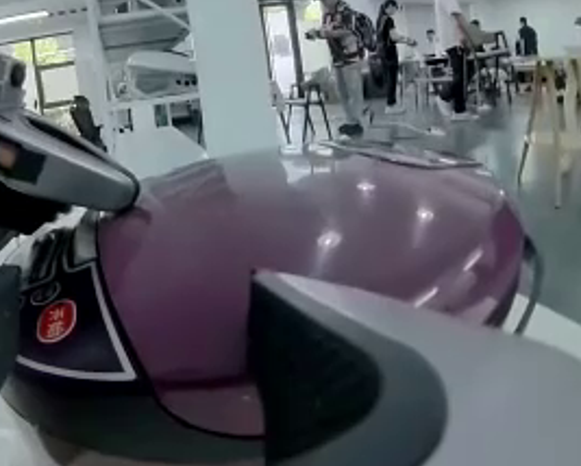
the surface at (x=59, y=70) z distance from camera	4.5 m
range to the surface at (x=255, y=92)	1.3 m
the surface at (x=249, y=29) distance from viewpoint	1.2 m
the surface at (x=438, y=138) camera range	3.5 m
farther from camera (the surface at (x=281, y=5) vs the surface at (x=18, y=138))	the surface at (x=281, y=5)
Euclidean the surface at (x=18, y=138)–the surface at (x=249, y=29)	1.3 m
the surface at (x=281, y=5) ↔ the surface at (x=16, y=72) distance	7.6 m
